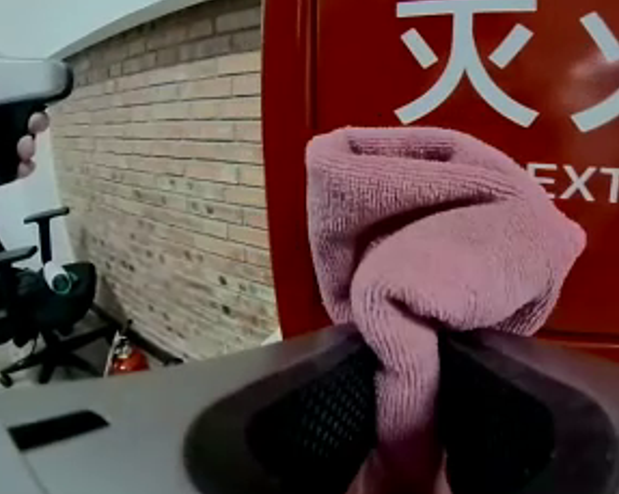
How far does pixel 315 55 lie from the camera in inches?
4.22

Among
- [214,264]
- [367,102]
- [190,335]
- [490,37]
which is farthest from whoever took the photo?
[190,335]

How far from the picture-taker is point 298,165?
12.8cm

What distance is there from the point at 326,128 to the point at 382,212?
0.043 m

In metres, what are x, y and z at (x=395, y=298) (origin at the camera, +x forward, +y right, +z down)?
(0.083, 0.021, 0.014)

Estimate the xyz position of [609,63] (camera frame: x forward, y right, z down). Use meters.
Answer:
(0.055, 0.082, -0.048)

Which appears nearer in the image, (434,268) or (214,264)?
(434,268)

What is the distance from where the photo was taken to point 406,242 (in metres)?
0.086

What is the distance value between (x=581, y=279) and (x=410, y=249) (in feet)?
0.204

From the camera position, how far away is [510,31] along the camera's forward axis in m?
0.068

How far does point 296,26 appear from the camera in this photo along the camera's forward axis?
107 mm

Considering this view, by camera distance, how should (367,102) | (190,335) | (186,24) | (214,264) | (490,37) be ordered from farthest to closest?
1. (190,335)
2. (214,264)
3. (186,24)
4. (367,102)
5. (490,37)

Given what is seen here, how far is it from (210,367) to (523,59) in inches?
4.64

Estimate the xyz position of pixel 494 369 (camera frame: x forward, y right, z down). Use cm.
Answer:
(7.0, 4.1, 3.1)

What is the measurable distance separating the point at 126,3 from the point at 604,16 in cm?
112.7

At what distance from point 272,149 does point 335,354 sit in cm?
8.3

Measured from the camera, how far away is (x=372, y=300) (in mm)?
86

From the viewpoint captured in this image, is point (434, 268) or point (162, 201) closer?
point (434, 268)

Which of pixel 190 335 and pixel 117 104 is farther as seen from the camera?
pixel 190 335

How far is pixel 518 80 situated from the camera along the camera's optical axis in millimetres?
72

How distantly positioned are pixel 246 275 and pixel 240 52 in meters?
0.631

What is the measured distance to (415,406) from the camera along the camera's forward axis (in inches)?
3.62

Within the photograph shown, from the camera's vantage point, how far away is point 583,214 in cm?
7.7
